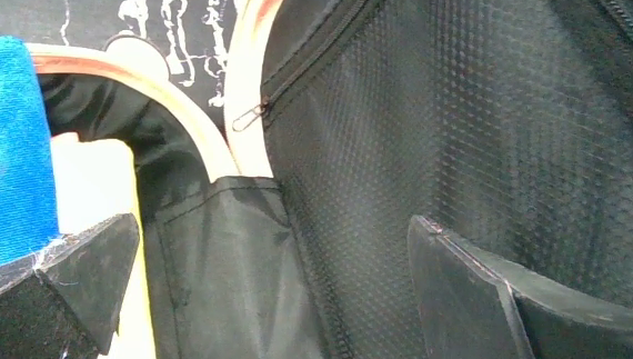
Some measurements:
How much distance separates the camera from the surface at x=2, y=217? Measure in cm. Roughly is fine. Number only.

20

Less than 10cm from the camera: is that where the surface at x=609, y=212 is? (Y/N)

N

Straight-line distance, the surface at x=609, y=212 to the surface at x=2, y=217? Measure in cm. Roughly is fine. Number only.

23

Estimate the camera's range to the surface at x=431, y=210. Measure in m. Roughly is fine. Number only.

0.21

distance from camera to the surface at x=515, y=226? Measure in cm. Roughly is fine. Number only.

18

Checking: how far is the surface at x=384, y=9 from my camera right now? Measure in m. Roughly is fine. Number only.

0.22

